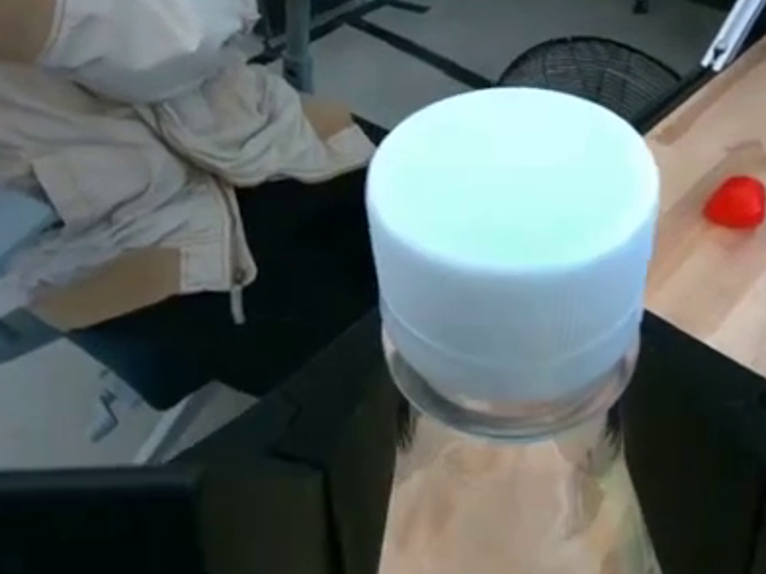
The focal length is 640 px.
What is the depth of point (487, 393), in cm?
7.4
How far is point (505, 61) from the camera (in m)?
2.19
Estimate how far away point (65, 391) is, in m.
1.16
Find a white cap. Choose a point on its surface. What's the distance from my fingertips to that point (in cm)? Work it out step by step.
Where the fingertips would meet: at (517, 339), depth ≈ 10.9 cm
White cap: at (512, 174), depth ≈ 7.0 cm
Ahead = object depth − fingertip depth = 7.0 − 10.9 = -3.9 cm
Right of the fingertips ≈ -0.4 cm
Down from the fingertips ≈ -2.5 cm
Straight-line distance = √(ahead² + right² + down²) = √((-3.9)² + (-0.4)² + (-2.5)²) = 4.6 cm
